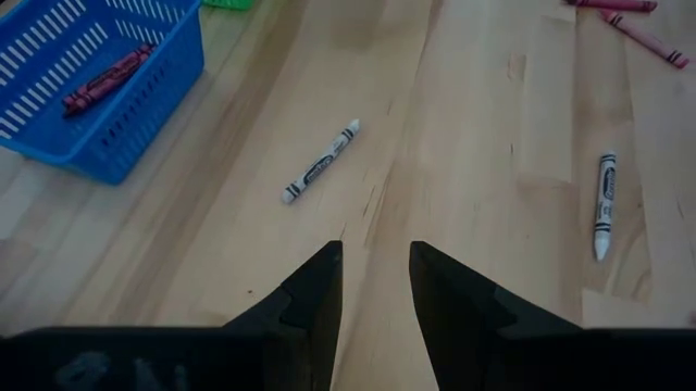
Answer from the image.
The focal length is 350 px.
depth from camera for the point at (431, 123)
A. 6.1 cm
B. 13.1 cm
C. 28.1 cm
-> C. 28.1 cm
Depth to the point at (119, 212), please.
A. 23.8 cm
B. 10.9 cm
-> A. 23.8 cm
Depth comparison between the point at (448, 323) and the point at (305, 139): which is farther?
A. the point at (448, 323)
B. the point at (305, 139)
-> B. the point at (305, 139)
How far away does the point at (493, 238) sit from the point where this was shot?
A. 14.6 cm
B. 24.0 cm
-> B. 24.0 cm
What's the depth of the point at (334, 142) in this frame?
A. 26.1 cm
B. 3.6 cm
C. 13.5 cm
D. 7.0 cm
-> A. 26.1 cm
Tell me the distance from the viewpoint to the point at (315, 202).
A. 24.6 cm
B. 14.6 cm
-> A. 24.6 cm
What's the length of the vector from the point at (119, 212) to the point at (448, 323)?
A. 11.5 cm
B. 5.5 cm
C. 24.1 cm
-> C. 24.1 cm
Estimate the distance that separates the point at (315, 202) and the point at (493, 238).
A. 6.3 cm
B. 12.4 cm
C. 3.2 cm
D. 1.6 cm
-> B. 12.4 cm
